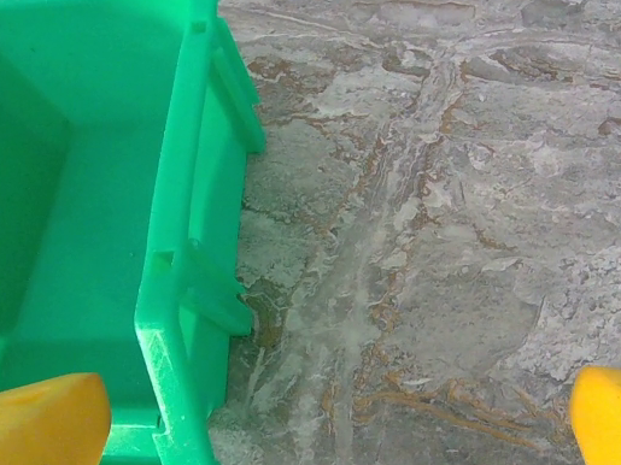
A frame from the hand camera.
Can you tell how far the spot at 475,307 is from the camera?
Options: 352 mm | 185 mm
185 mm
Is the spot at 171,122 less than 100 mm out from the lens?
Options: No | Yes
No
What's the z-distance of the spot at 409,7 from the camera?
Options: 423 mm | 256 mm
256 mm
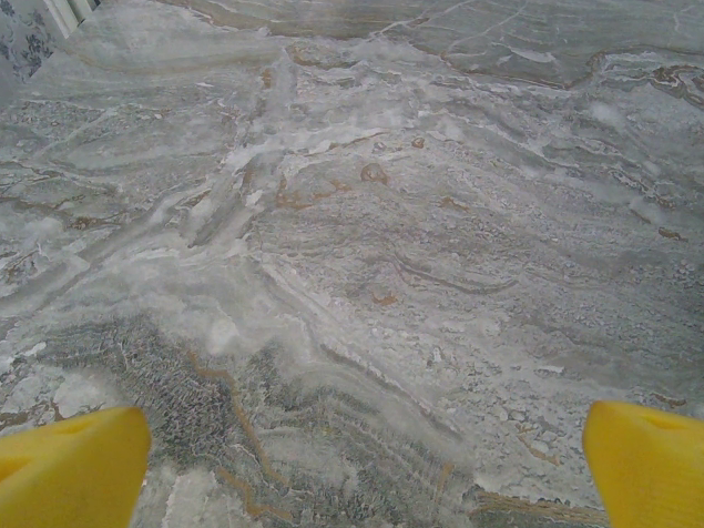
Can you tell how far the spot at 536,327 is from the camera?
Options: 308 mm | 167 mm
167 mm
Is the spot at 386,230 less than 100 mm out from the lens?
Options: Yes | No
No
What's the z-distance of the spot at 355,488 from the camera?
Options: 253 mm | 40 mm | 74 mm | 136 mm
136 mm
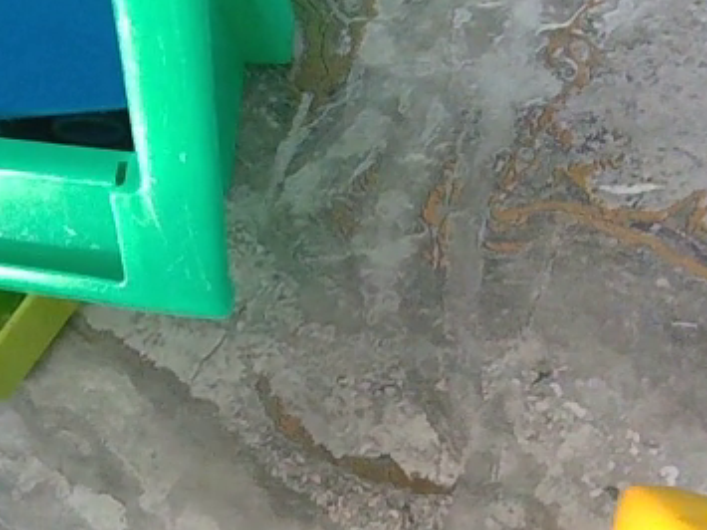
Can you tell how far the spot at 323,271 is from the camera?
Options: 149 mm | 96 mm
149 mm
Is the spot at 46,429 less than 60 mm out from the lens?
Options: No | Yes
No
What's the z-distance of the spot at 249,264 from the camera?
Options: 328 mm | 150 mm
150 mm
